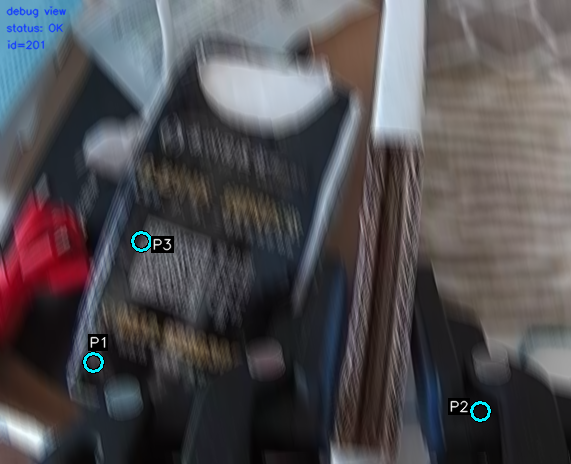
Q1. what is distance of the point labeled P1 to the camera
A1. 108 mm.

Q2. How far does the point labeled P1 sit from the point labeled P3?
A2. 34 mm.

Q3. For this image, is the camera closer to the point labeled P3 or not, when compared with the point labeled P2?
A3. No.

